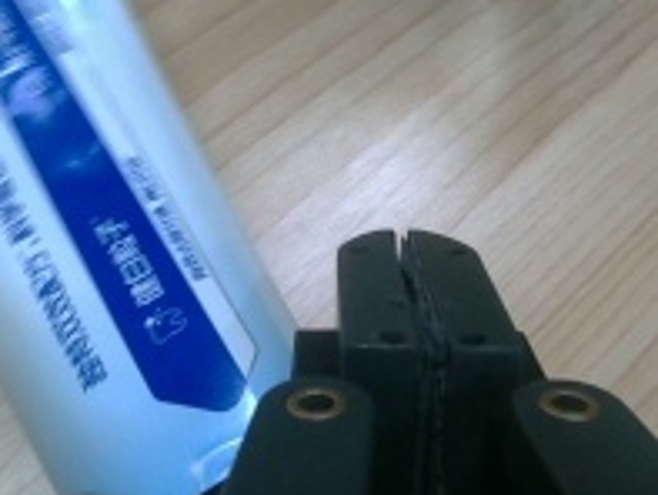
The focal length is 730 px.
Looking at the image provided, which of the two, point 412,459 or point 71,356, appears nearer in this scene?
point 412,459

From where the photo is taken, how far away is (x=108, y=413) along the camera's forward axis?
0.351 feet

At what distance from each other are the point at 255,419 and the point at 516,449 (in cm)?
2.7

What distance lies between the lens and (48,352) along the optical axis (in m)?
0.11

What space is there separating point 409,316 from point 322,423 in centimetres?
2.2

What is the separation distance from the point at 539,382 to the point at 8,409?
87 mm

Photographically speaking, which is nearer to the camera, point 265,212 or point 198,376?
point 198,376

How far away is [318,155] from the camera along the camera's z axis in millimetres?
143

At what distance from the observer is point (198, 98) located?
14.6 centimetres

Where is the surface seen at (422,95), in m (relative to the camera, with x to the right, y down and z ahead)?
(0.019, -0.031, 0.151)

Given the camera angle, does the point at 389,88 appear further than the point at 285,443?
Yes

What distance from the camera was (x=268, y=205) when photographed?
13.7cm

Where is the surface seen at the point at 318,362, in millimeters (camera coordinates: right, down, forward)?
(-1, 15, 91)

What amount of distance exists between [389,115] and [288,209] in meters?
0.03

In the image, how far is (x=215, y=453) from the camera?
0.10m

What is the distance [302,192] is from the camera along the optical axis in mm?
139

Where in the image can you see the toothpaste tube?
(48,219)

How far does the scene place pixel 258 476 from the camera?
0.06 meters
